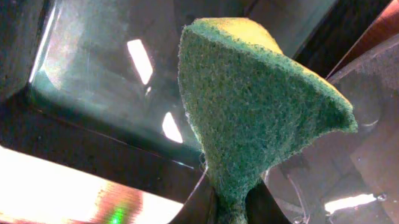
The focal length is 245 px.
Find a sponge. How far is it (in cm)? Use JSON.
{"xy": [250, 108], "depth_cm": 6.7}
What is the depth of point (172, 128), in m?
0.22
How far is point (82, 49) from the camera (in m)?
0.18
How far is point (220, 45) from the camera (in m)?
0.07
